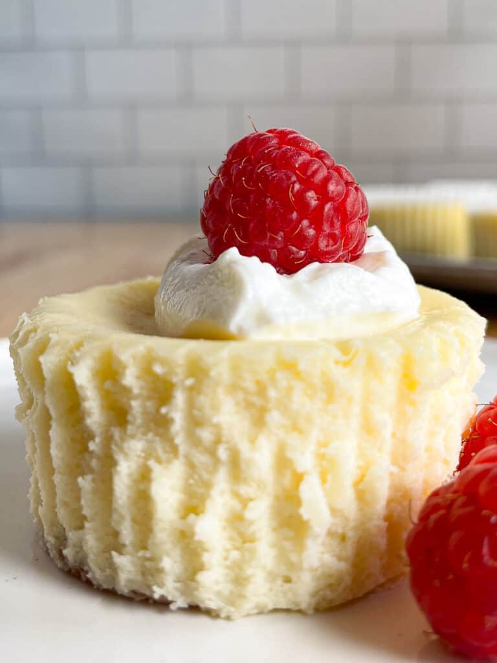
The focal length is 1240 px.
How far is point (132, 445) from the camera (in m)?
0.165
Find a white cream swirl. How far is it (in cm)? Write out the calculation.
Location: (284, 296)
Edge pixels: (155, 300), (415, 292)
Size in the image = √((415 - 155)² + (300 - 292)²) = 260 px
True size ≈ 3.6 cm
Distance from the camera = focal length · true size / size in the image = 1240 · 3.6 / 260 = 17.2 cm
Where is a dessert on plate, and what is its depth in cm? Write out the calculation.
Location: (249, 401)
Edge pixels: (80, 573), (395, 252)
Size in the image = √((395 - 80)² + (573 - 252)²) = 450 px
True size ≈ 6.1 cm
Distance from the camera = focal length · true size / size in the image = 1240 · 6.1 / 450 = 16.8 cm
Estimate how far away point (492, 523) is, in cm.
15.3
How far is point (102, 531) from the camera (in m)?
0.172
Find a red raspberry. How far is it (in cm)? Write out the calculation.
Location: (285, 202)
Edge pixels: (209, 184), (367, 224)
Size in the image = √((367 - 209)² + (224 - 184)²) = 163 px
True size ≈ 2.3 cm
Distance from the camera = focal length · true size / size in the image = 1240 · 2.3 / 163 = 17.5 cm
